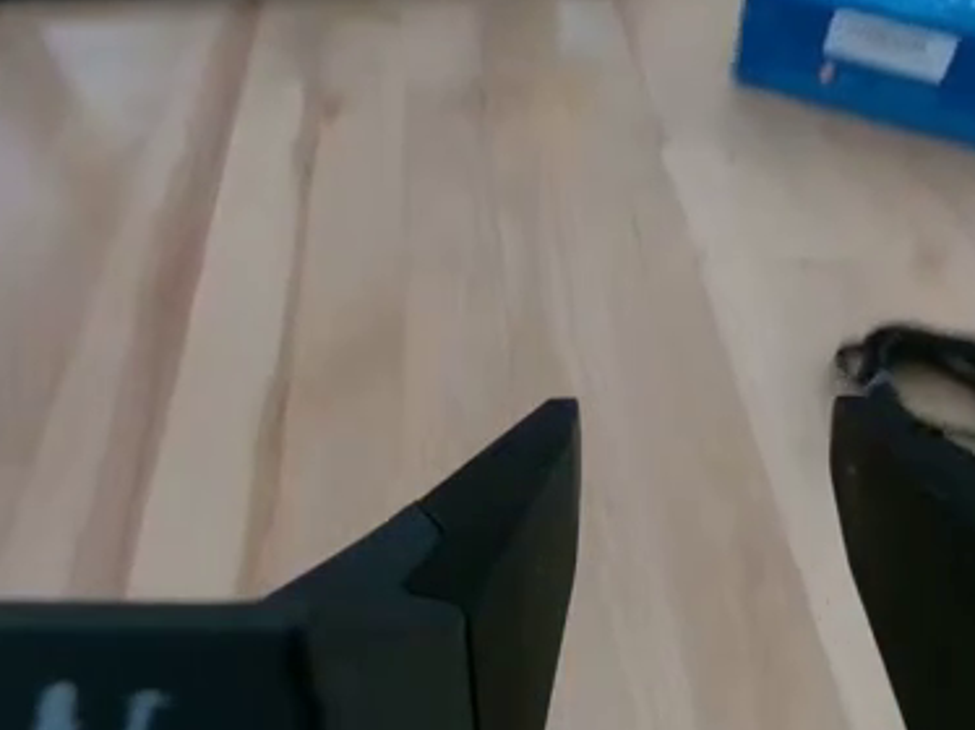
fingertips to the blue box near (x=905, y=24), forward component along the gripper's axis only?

around 36 centimetres

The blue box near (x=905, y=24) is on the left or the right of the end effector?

right

